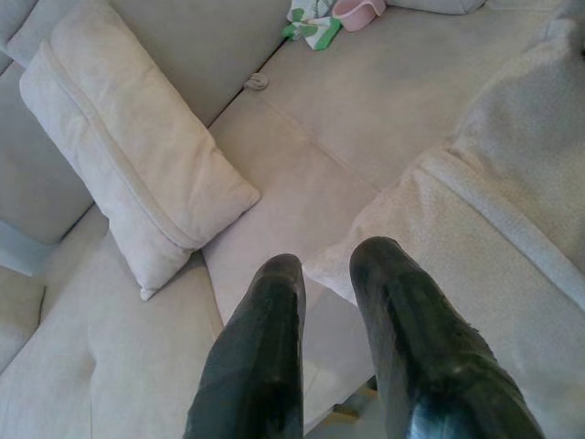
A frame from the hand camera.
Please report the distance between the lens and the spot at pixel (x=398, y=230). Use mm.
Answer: about 275 mm
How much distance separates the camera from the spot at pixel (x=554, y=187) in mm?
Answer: about 260 mm
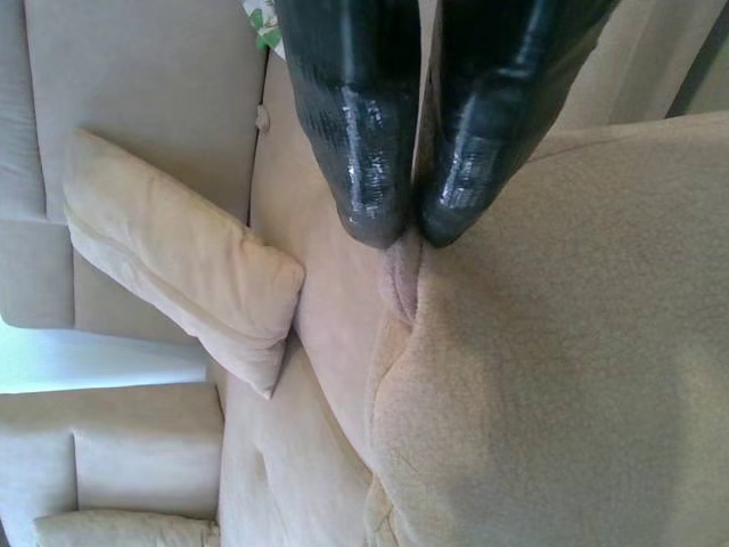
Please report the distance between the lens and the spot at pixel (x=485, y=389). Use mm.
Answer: about 103 mm
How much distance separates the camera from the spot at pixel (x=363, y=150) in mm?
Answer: about 62 mm
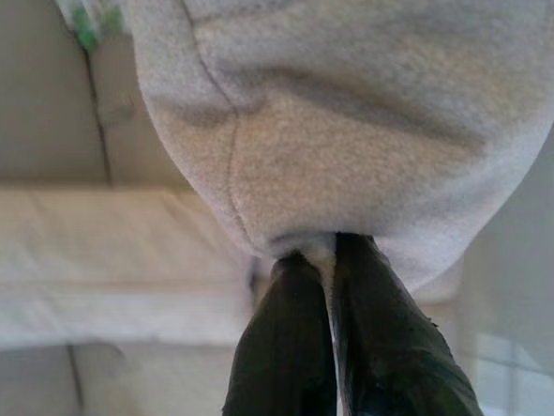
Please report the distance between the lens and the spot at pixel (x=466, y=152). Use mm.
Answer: about 67 mm
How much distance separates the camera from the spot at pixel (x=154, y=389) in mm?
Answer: about 880 mm
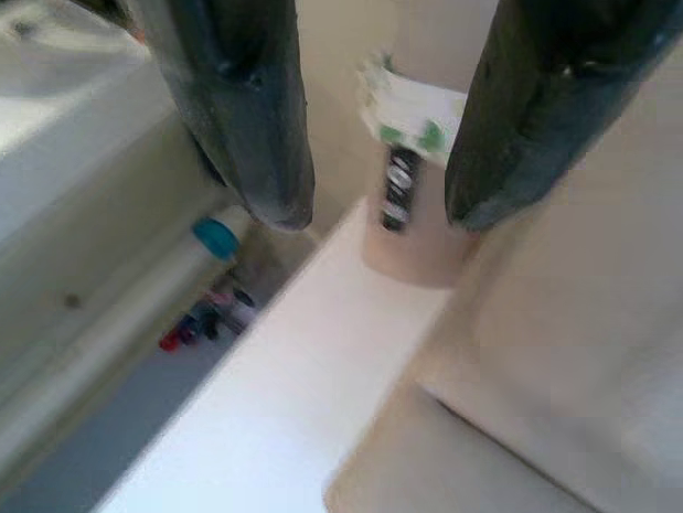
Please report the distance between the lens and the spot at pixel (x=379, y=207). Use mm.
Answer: about 793 mm
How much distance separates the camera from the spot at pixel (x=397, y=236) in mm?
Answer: about 798 mm
